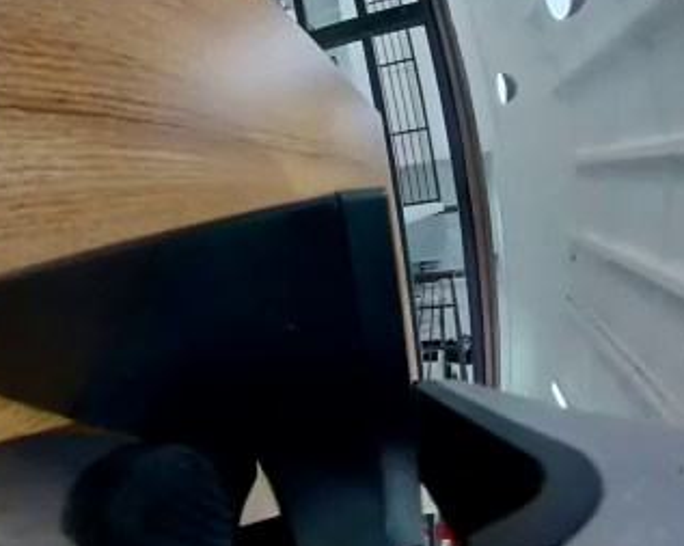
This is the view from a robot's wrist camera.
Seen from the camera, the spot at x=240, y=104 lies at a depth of 17.8 cm.
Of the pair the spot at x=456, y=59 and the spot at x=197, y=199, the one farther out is the spot at x=456, y=59.
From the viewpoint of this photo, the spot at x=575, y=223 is 517.9 cm away.
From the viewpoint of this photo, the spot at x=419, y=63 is 520.0 cm away.
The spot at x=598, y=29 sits 287.3 cm from the camera.
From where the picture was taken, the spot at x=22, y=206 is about 7.0 cm away.
